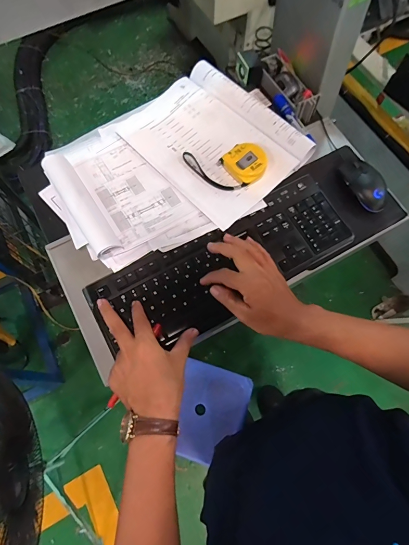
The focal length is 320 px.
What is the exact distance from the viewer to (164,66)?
2.41 m

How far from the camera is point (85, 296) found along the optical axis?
0.52 metres

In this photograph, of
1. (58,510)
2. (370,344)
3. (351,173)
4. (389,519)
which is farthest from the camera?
(58,510)

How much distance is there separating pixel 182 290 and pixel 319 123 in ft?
1.46

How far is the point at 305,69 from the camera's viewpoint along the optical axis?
0.69 meters

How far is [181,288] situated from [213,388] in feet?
1.86

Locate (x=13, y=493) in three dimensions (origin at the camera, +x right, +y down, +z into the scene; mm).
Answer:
(-326, 377, 554)

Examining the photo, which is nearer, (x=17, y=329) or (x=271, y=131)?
(x=271, y=131)

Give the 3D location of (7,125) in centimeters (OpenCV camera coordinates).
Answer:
(-127.2, -94.7, 209.0)

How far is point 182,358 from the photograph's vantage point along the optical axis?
452 mm

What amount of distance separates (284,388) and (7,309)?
1473 mm

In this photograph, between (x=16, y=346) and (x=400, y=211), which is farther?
(x=16, y=346)

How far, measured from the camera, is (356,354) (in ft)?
1.35

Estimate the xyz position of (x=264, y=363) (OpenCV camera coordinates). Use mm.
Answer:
(283, 434, 1540)

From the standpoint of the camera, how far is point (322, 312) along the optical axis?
44.4 cm

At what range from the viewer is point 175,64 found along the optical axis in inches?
94.48

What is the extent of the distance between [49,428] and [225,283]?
1366mm

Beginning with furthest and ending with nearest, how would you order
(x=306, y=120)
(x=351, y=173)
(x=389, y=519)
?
1. (x=306, y=120)
2. (x=351, y=173)
3. (x=389, y=519)

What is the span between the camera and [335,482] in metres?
0.27

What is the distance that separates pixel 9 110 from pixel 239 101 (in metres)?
2.14

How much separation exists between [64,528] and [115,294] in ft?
4.79

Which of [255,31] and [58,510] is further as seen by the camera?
[255,31]

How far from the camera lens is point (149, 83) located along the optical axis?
7.732 ft
